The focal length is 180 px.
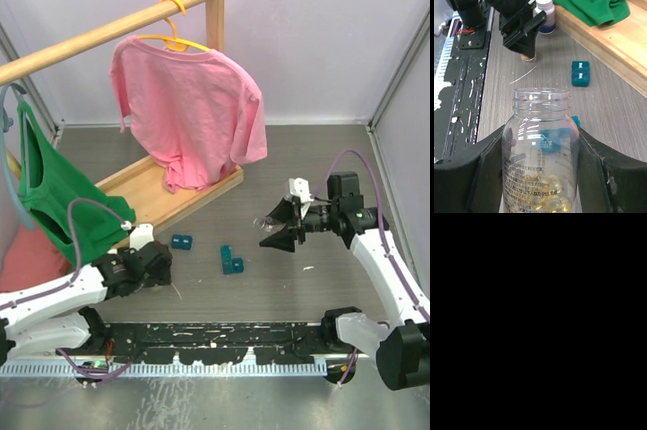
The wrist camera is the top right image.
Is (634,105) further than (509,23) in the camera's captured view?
Yes

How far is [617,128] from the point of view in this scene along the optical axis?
1.162 feet

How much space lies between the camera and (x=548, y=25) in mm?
465

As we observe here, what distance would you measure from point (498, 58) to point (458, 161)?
42.6 centimetres

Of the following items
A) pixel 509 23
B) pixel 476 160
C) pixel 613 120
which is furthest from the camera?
pixel 613 120

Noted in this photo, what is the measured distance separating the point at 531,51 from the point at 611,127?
0.775ft

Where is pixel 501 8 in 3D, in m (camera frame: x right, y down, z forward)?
(-0.071, -0.179, 0.325)

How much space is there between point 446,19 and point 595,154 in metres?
0.633

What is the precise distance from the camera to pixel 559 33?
19.18 inches

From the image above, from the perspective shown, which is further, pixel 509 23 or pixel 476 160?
pixel 509 23

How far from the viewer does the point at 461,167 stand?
0.206 ft

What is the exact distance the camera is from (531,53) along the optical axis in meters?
0.401

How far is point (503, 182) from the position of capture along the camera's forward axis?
4.42 inches

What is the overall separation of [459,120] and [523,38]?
0.224 meters

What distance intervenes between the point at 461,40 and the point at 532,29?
26.3cm

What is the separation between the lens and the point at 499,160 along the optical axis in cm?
11.2

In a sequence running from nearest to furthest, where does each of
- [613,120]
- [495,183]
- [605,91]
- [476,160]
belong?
1. [476,160]
2. [495,183]
3. [613,120]
4. [605,91]

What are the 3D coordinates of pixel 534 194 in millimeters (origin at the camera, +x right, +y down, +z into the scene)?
(-3, 47, 94)

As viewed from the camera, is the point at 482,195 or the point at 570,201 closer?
the point at 482,195

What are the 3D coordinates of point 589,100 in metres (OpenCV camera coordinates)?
(0.108, -0.012, 0.387)

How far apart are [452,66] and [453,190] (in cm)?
46.7

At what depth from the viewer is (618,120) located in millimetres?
362

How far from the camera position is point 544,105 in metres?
0.097
